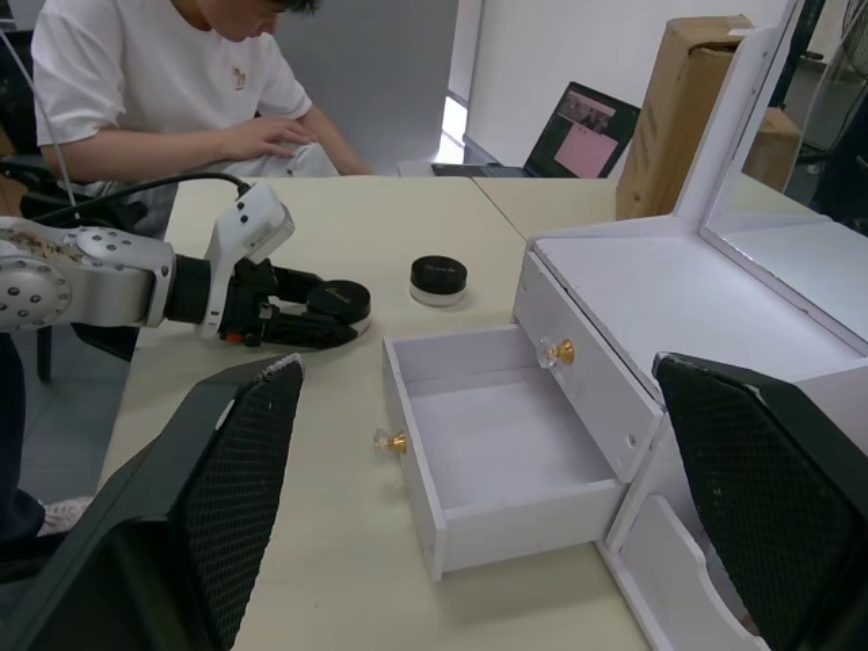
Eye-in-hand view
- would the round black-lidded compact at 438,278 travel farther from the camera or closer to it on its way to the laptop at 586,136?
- farther
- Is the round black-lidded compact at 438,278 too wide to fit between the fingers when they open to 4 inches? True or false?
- false
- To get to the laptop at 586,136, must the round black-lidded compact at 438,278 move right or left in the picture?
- right
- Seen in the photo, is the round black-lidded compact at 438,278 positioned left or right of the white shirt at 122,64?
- right
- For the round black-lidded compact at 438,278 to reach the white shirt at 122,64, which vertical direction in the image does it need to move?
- up
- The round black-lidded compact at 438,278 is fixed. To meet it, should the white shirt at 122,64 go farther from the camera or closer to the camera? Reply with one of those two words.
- closer
